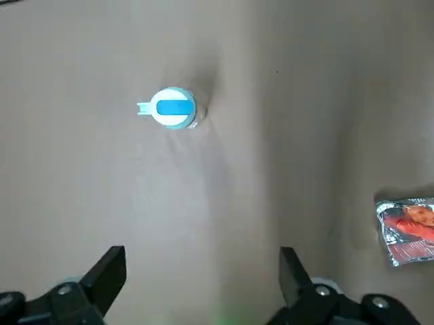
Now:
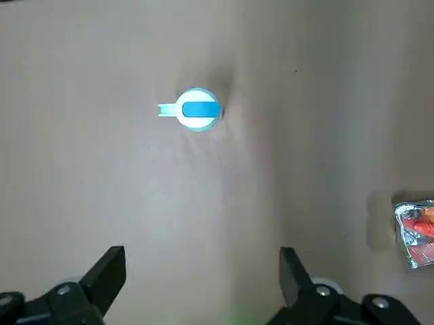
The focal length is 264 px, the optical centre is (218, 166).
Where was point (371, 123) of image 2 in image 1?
[352, 122]
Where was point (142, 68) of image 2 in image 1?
[126, 68]
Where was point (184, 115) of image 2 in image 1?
[159, 113]
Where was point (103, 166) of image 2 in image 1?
[89, 164]
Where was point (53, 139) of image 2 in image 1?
[41, 137]
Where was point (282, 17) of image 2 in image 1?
[263, 18]
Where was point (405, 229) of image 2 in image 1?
[387, 227]
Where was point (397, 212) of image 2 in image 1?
[378, 210]
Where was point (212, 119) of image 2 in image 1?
[186, 117]
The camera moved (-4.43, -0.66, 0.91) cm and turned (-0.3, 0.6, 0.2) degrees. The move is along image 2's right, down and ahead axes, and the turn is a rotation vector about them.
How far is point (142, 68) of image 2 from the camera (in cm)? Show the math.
In image 1: (126, 68)
Lens distortion: small
Without the rotation = (126, 68) rotated by (0.3, -0.6, -0.2) degrees = (122, 66)
Parallax in x = 122 − 142 = -20 px
Pixels from centre = 122 − 218 = -96 px
Depth = (focal length × move right − pixels from centre × move ahead) / parallax = (264 × (-4.43) − (-96) × 0.91) / (-20) = (-1169.52 − (-87.36)) / (-20) = -1082.16 / (-20) = 54.1 cm
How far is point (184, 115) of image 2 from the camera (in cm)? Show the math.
In image 1: (159, 113)
Lens distortion: small
Without the rotation = (159, 113) rotated by (0.3, -0.6, -0.2) degrees = (156, 112)
Parallax in x = 156 − 184 = -28 px
Pixels from centre = 156 − 218 = -62 px
Depth = (focal length × move right − pixels from centre × move ahead) / parallax = (264 × (-4.43) − (-62) × 0.91) / (-28) = (-1169.52 − (-56.42)) / (-28) = -1113.1 / (-28) = 39.8 cm
